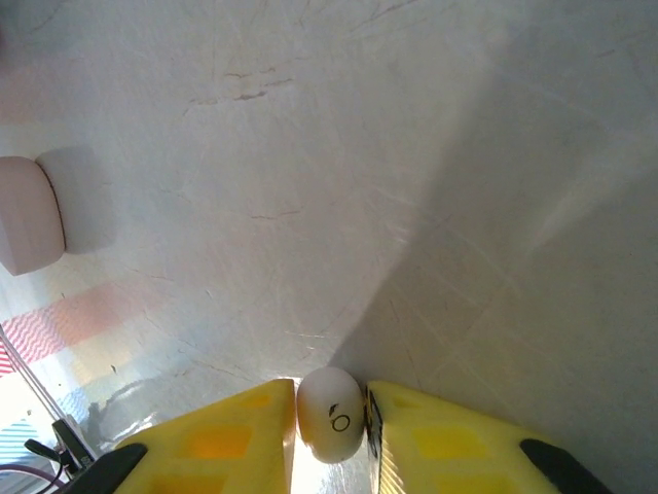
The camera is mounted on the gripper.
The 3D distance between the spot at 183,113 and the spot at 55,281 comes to 0.205 meters.
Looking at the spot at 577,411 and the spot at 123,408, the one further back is the spot at 123,408.
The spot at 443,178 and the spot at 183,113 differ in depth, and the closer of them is the spot at 443,178.
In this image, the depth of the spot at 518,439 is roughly 0.063 meters.
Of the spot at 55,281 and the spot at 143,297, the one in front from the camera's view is the spot at 143,297.
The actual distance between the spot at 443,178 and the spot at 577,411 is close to 0.042 meters.
